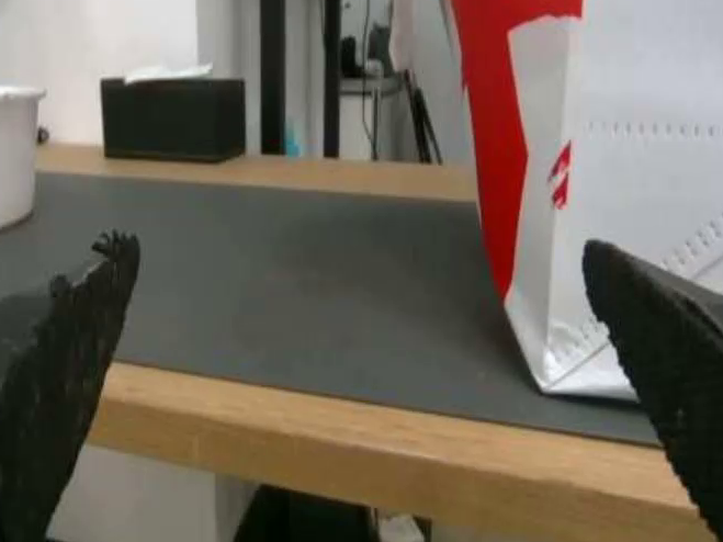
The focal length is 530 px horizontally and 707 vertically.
<question>Could you figure out which of point (194, 128) and the bag at (702, 79) is farther away?</question>
<answer>point (194, 128)</answer>
<question>Could you figure out which of point (678, 206) and point (1, 188) is farther away?</question>
<answer>point (1, 188)</answer>
<question>Could you figure out which of point (233, 166) and point (635, 486) is farther away?</question>
<answer>point (233, 166)</answer>
<question>How far back from the lens is point (513, 398)?</question>
<answer>around 0.279 meters</answer>
<question>what depth is point (580, 329) at</question>
<answer>around 0.270 meters</answer>
<question>Not the pixel distance, the real one: how far is point (513, 398) from the bag at (702, 79)?</question>
<answer>around 0.137 meters</answer>
